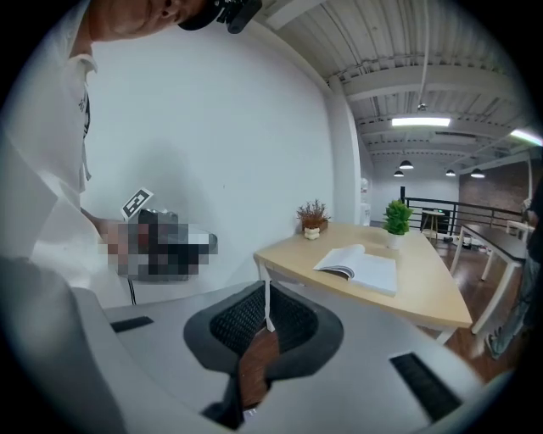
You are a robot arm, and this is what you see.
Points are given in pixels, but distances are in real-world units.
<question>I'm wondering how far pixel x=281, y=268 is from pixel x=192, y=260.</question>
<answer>48.3 cm</answer>
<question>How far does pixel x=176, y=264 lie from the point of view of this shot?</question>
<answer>18.0 cm</answer>
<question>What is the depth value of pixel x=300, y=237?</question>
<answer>95.8 cm</answer>
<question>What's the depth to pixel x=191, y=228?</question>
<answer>17.1 cm</answer>
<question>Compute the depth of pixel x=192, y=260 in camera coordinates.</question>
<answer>18.8 cm</answer>
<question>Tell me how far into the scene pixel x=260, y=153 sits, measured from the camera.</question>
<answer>73.1 cm</answer>
